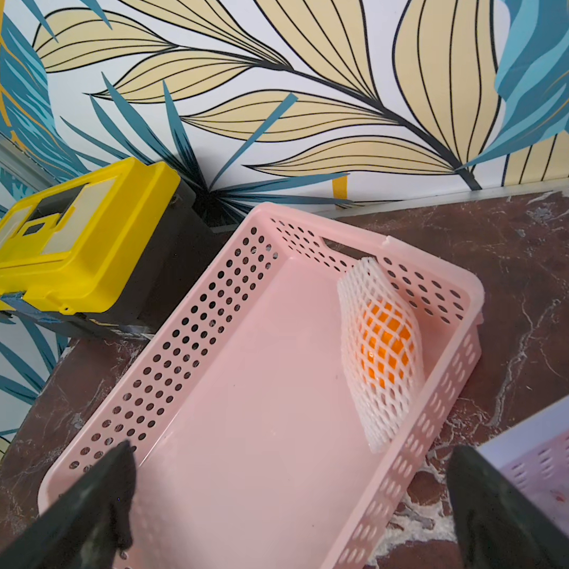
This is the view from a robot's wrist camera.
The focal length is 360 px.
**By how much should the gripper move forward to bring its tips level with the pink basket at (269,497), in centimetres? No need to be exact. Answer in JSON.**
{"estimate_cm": 13}

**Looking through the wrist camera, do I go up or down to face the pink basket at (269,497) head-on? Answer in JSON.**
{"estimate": "down"}

